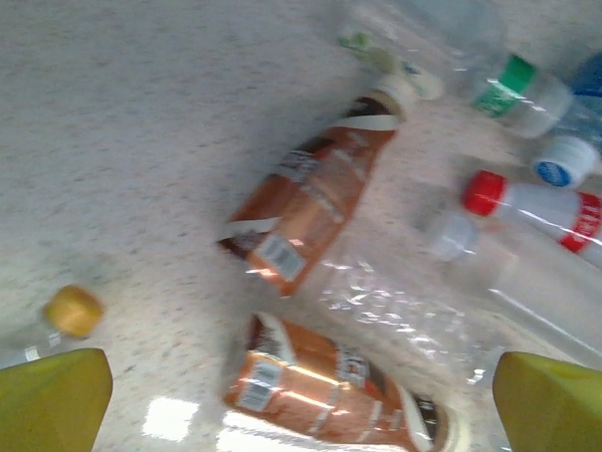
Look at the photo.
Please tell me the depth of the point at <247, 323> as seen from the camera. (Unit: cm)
Estimated at 22.5 cm.
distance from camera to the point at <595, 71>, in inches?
Somewhere near 9.9 in.
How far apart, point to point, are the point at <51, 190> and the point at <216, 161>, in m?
Roughly 0.114 m in a straight line.
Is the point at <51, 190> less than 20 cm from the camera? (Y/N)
N.
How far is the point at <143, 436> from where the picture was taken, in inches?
I'd say 10.1 in.
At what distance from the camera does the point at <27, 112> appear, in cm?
The point at <27, 112> sits about 26.3 cm away.
